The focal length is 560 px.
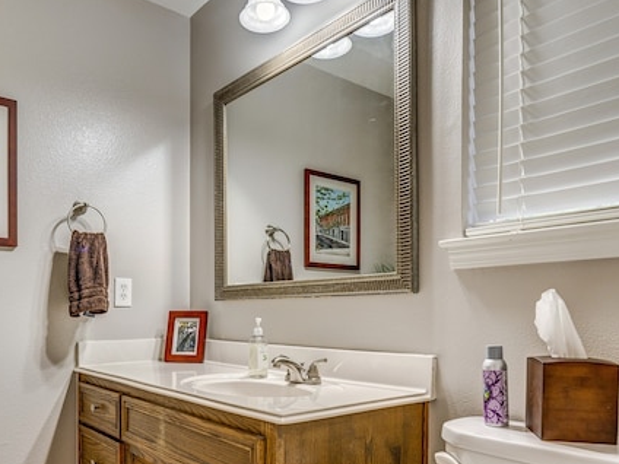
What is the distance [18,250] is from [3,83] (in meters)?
0.60

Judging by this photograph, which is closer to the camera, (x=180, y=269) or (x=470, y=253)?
(x=470, y=253)

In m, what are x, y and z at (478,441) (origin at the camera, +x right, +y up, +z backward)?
(0.32, -0.41, -1.14)

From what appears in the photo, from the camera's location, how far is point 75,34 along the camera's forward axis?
2118mm

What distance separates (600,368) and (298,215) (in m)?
1.05

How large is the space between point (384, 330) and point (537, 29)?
848 mm

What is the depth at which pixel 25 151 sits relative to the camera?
77.2 inches

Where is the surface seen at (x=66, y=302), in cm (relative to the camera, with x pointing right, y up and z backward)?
(-91, -26, -204)

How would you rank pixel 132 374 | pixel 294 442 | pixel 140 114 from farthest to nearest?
pixel 140 114 > pixel 132 374 > pixel 294 442

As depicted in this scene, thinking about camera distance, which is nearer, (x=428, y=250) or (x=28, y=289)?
(x=428, y=250)

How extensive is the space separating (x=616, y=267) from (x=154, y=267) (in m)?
1.69

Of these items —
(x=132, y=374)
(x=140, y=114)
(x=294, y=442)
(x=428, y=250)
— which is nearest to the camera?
(x=294, y=442)

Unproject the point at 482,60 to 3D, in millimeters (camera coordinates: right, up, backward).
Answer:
(429, 429, -1435)

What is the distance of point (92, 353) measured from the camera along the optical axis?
208 centimetres

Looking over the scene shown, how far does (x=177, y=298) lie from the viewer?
238cm

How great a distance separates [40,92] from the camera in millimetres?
2012

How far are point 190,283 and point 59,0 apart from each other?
1255 mm

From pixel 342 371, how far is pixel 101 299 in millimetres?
906

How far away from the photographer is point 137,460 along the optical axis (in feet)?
5.50

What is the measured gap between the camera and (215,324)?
2.25 meters

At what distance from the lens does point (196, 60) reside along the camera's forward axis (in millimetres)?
2453

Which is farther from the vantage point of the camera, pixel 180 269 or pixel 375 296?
pixel 180 269

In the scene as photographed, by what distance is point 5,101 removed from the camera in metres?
1.90
